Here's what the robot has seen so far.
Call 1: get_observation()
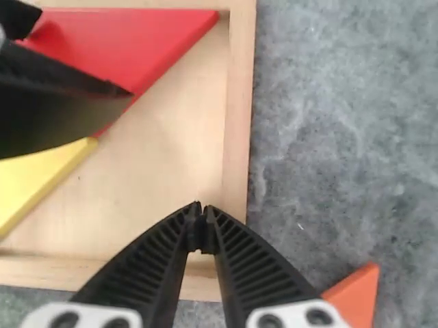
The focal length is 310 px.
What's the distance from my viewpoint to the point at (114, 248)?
13.0 cm
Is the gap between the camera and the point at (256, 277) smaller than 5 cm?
no
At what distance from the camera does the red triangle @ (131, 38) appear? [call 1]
11.7 cm
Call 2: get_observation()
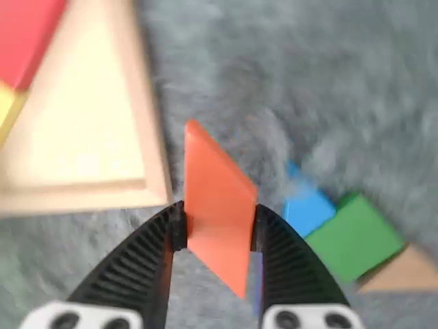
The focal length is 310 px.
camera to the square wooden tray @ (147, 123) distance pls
14.9 cm
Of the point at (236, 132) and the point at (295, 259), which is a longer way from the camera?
the point at (236, 132)
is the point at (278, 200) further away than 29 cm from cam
no
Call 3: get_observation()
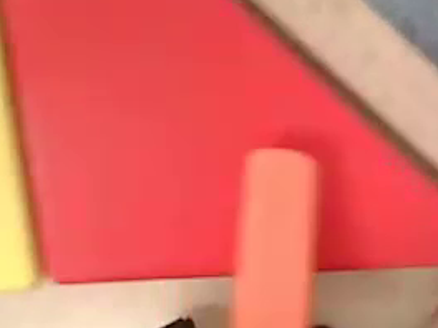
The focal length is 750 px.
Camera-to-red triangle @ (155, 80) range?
10.2 cm
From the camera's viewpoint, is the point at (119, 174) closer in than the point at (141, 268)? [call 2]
no
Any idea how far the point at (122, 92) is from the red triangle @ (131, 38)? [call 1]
2.4 cm
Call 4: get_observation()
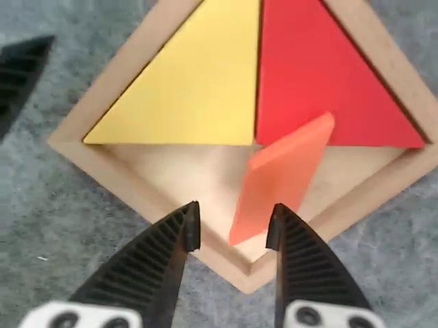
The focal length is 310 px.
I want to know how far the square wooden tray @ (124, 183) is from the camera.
13.4 cm
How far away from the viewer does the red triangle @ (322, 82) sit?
11.4 cm
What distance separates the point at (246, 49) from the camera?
10.9 cm
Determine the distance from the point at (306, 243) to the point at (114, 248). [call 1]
7.9 cm
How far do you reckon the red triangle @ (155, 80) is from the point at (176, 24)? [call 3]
0.8 cm
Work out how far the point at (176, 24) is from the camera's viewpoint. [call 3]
10.1 cm
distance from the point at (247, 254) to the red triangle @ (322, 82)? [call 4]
9.0 cm
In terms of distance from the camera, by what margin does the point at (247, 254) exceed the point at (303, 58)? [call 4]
4.6 cm
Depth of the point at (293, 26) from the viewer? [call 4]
10.7 cm
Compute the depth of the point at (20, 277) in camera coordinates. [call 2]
18.7 cm
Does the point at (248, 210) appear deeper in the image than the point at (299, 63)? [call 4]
yes
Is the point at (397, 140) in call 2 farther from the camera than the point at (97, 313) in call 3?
yes
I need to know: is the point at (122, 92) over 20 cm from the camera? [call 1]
no
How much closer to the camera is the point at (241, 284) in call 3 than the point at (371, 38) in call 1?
2.2 cm
